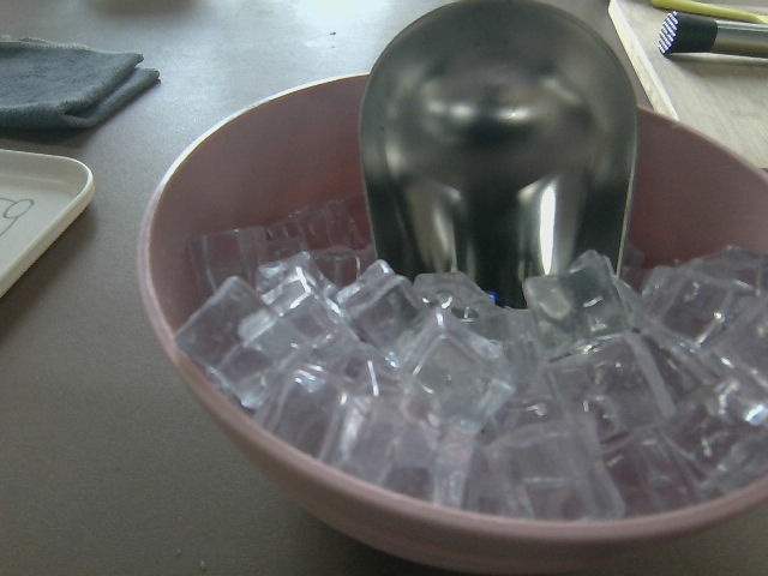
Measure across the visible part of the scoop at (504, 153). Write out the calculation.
True size ≈ 9.9 cm
Edges: (361, 153), (635, 153)
Apparent size = 635 - 361 = 274 px
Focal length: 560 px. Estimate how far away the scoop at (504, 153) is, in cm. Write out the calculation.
Depth = focal length * true size / apparent size = 560 * 9.9 / 274 = 20.2 cm
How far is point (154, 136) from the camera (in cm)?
38.0
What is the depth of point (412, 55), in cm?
20.4
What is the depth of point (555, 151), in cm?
19.9
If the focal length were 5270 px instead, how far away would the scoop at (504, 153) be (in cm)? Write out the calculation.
Depth = focal length * true size / apparent size = 5270 * 9.9 / 274 = 190.4 cm
